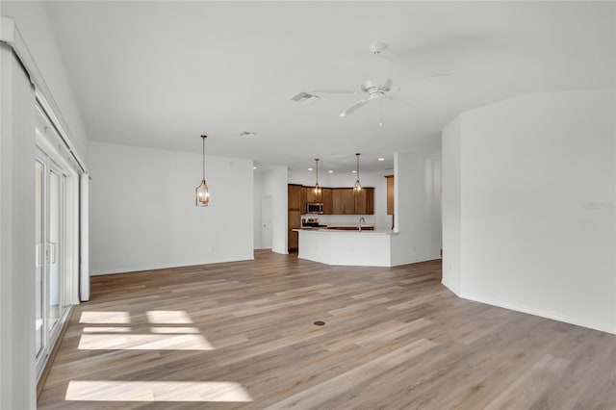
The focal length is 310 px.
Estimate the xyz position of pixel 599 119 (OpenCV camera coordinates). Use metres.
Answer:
(3.51, -1.03, 3.76)

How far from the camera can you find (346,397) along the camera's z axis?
91.1 inches

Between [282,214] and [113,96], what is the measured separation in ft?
21.7

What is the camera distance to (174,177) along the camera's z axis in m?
7.66

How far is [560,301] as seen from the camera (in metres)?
3.93

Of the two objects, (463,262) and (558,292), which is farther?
(463,262)

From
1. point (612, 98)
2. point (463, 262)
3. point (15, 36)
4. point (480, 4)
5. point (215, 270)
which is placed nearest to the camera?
point (15, 36)

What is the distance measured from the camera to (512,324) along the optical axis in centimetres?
376

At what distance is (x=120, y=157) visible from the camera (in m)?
6.96

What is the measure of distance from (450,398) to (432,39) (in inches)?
113

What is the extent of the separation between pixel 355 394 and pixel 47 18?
3.66 metres

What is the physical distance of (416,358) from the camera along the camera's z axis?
291 centimetres

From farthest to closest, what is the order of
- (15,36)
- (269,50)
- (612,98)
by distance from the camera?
(612,98)
(269,50)
(15,36)

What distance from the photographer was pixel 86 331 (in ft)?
11.8

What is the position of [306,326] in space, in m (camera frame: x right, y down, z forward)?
(-0.02, 1.45, 3.72)

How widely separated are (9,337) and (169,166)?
6.66 meters

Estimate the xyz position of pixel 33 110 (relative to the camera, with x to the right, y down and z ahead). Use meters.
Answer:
(-1.56, -0.54, 1.77)

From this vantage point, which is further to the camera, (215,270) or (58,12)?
(215,270)

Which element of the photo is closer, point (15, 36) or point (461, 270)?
point (15, 36)

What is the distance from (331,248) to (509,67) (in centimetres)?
562

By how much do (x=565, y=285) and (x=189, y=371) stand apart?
4.43 m

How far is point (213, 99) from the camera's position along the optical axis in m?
4.16

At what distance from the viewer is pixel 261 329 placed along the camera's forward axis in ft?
12.0
